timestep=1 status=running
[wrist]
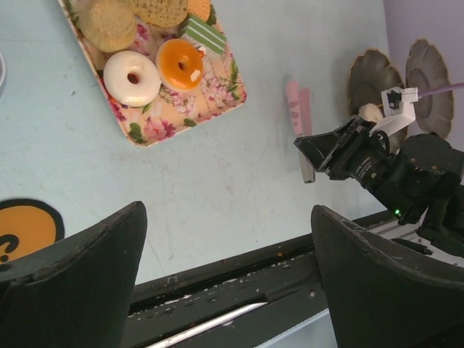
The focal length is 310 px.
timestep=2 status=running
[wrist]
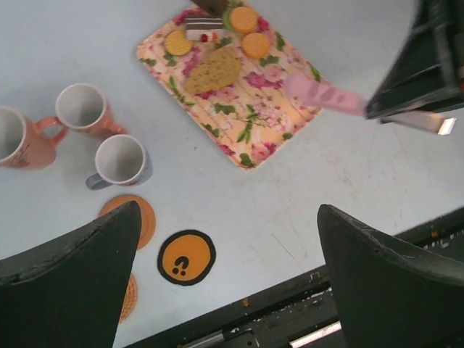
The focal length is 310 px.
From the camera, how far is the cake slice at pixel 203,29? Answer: 52.3cm
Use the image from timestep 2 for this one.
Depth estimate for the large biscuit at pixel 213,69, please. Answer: 51.4cm
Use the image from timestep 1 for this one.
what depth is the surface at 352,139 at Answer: 44.1cm
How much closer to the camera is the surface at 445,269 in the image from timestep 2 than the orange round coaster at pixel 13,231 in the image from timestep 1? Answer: 25.6cm
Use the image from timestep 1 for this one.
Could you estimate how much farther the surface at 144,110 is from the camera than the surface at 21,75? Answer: 7.5cm
